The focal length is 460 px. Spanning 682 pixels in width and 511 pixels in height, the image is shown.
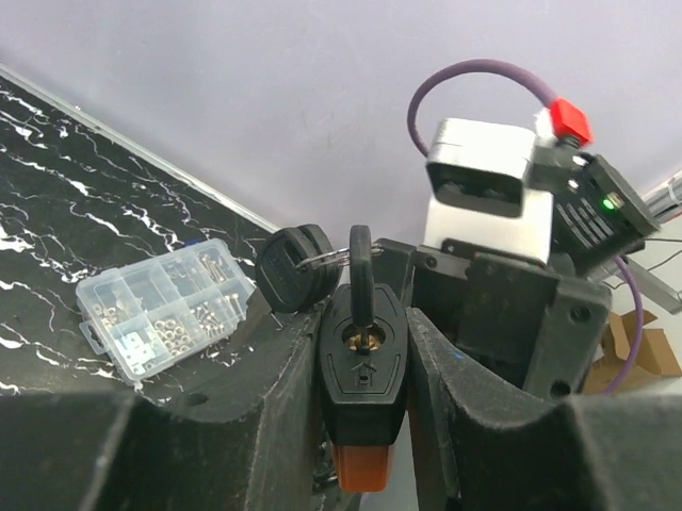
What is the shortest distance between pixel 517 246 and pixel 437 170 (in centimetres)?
5.2

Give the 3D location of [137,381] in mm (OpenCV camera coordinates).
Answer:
(-240, 150, 559)

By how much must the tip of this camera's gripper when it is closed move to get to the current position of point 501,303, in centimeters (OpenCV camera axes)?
(6.5, 0.3, 5.5)

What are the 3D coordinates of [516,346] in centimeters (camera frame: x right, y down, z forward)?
(8.0, 4.2, 20.5)

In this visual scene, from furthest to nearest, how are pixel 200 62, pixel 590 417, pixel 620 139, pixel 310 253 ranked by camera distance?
pixel 200 62 > pixel 620 139 > pixel 310 253 > pixel 590 417

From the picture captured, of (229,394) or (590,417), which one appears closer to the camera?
(590,417)

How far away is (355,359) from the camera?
0.12 metres

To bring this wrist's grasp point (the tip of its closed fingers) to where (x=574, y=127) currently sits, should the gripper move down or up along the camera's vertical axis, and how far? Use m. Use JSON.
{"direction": "up", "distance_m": 0.071}

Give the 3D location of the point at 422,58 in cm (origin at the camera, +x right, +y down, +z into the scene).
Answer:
(11.0, -26.3, 60.9)

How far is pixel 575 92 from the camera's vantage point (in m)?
0.60

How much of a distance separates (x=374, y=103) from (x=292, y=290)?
58.7 centimetres

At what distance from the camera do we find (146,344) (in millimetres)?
553

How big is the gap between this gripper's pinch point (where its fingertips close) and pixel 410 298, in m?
0.07

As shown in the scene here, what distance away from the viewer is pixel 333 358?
0.374 feet

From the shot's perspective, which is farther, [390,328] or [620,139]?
[620,139]

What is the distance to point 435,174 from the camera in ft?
0.65

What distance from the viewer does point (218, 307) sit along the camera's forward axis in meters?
0.64

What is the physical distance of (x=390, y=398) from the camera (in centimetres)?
10.7

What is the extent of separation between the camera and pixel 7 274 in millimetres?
553

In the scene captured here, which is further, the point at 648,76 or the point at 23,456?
the point at 648,76

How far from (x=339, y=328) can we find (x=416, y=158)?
62.8 centimetres

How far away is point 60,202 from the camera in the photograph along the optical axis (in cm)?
63.5

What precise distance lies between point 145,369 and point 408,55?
51.1 centimetres

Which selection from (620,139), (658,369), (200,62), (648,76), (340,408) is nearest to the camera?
(340,408)

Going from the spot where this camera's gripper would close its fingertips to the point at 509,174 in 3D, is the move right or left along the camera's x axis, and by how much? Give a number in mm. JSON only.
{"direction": "right", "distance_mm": 59}

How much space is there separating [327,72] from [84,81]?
39.6 cm

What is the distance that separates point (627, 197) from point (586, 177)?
2.4cm
